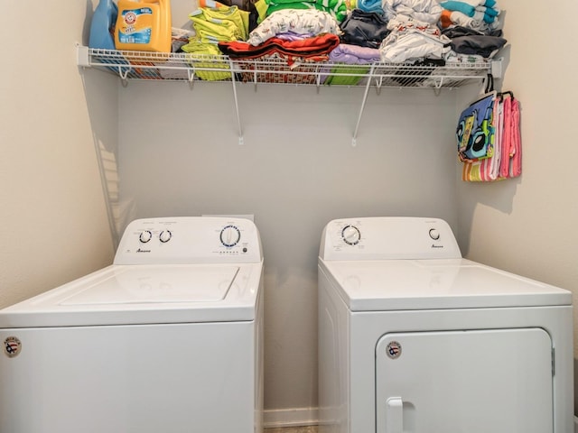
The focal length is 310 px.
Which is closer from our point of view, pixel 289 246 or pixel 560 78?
pixel 560 78

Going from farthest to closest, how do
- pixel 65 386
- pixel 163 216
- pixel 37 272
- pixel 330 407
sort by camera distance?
pixel 163 216, pixel 330 407, pixel 37 272, pixel 65 386

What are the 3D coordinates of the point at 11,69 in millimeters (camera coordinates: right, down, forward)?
(-880, -465, 974)

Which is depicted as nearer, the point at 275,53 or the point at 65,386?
the point at 65,386

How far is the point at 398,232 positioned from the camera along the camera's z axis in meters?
1.54

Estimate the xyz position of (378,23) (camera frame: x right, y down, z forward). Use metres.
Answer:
(0.43, -0.91, 1.46)

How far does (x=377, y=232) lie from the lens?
1.53 meters

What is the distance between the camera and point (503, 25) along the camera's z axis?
1.47 meters

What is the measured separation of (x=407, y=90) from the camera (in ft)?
5.94

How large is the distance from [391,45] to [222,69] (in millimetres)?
794

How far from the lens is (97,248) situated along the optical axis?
1484 millimetres

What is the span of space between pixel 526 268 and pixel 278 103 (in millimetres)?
1454

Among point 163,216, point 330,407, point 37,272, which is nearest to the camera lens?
point 37,272

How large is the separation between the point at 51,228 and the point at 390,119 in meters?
1.74

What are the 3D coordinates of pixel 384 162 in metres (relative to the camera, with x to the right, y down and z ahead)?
(0.56, -0.32, 1.82)

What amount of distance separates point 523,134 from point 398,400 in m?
1.22

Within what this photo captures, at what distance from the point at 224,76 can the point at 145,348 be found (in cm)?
135

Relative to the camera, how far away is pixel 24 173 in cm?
103

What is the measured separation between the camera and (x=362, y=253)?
1487mm

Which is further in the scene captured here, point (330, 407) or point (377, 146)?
point (377, 146)

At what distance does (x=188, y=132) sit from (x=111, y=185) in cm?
50

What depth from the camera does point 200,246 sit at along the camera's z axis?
56.7 inches

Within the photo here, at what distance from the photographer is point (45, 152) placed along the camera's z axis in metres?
1.13
